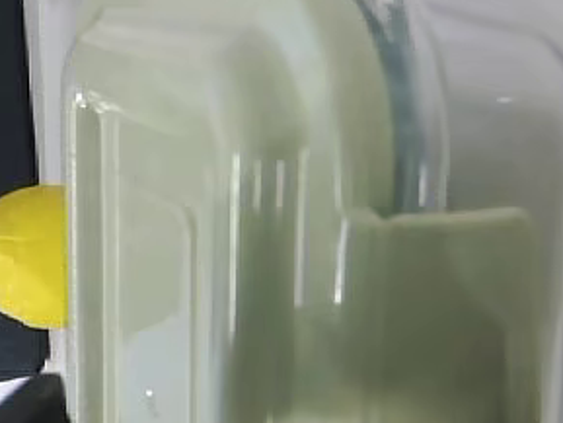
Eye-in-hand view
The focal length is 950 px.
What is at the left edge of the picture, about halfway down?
a rounded yellow object
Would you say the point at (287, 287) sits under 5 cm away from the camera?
No.
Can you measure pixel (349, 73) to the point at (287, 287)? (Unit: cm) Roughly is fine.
3
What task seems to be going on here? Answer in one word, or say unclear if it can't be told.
Unclear
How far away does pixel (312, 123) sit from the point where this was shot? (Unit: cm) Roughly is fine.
11
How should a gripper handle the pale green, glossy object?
Grip it gently but firmly by an edge, since its smooth surface may be slippery.
